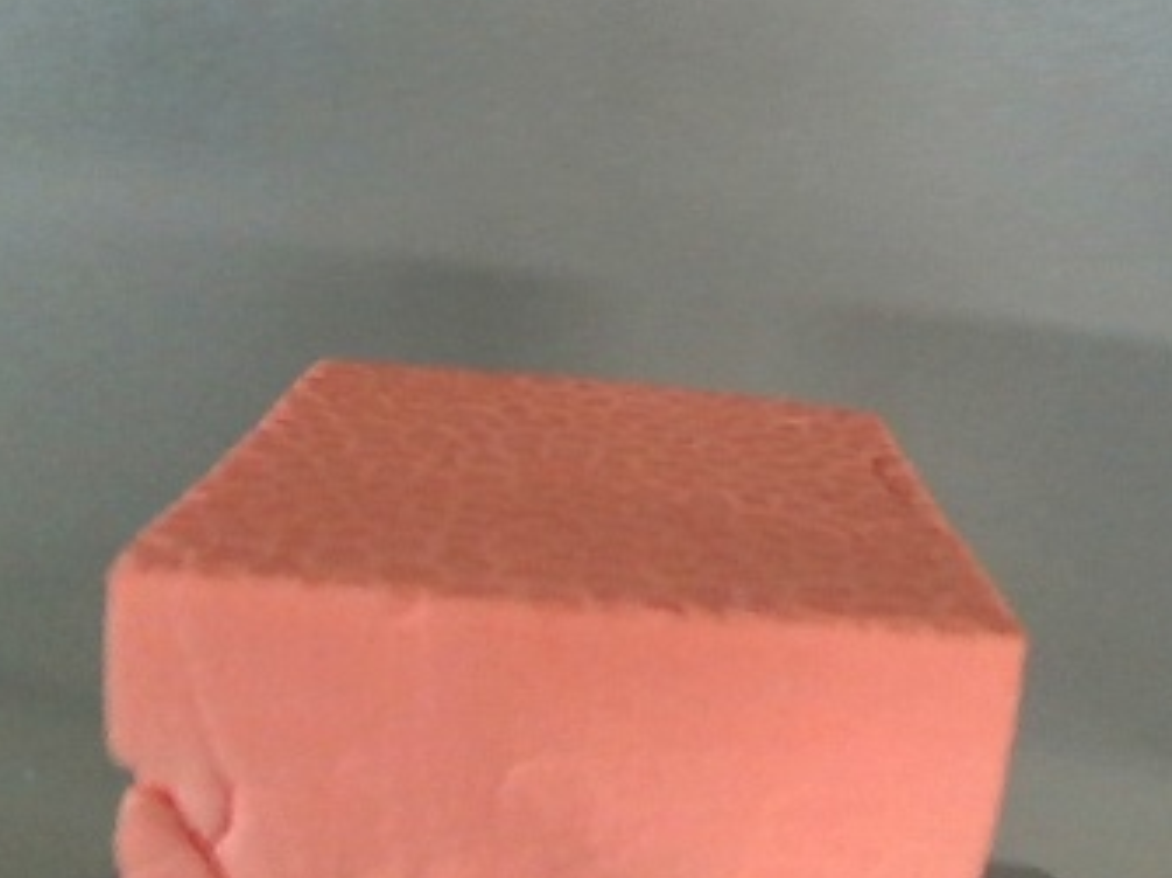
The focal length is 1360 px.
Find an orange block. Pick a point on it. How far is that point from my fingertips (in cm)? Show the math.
Where the fingertips would meet: pixel (573, 778), depth ≈ 16.4 cm
Orange block: pixel (558, 708), depth ≈ 9.1 cm
Ahead = object depth - fingertip depth = 9.1 - 16.4 = -7.3 cm
Right of the fingertips ≈ 0.4 cm
Down from the fingertips ≈ -3.1 cm
Total distance = sqrt(ahead^2 + right^2 + down^2) = sqrt((-7.3)^2 + 0.4^2 + (-3.1)^2) = 7.9 cm
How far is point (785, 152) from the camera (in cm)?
22.3
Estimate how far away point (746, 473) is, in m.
0.126
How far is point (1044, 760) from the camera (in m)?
0.238
